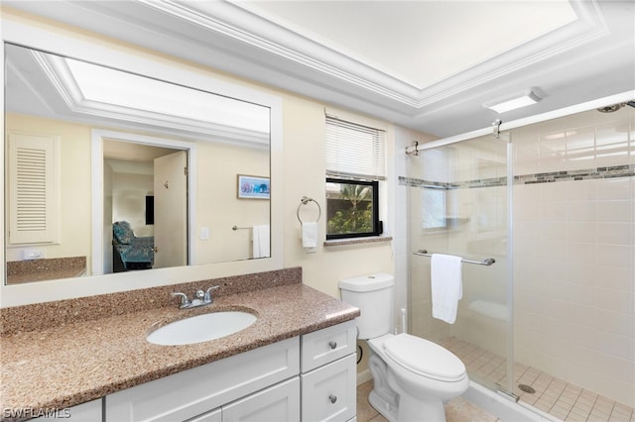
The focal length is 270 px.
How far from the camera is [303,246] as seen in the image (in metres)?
1.73

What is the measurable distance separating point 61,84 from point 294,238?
131 cm

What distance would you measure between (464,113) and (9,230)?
265 cm

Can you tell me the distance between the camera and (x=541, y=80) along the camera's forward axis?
1580mm

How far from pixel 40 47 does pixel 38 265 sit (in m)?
0.88

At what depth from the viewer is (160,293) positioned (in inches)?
51.5

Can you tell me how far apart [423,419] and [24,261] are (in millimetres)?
2090

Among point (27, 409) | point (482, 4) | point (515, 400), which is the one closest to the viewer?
point (27, 409)

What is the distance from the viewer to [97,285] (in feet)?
3.90

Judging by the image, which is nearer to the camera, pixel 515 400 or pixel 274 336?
pixel 274 336

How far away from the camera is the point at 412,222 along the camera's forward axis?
237 cm

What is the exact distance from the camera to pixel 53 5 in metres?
1.03

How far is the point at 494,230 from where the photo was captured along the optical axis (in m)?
1.88

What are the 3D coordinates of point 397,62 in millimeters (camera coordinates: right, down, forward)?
(493, -916, 1683)

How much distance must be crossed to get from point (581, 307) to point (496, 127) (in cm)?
153

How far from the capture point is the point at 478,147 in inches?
77.8

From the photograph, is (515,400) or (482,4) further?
(515,400)

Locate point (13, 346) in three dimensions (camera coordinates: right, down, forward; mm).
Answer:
(-1041, 463, 933)

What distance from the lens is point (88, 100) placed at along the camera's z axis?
1.19m

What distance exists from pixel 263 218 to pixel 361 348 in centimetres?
131

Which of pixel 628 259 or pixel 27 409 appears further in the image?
pixel 628 259

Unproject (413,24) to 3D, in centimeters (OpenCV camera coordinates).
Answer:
(48, -93, 135)

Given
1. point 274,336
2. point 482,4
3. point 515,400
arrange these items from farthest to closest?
point 515,400, point 482,4, point 274,336
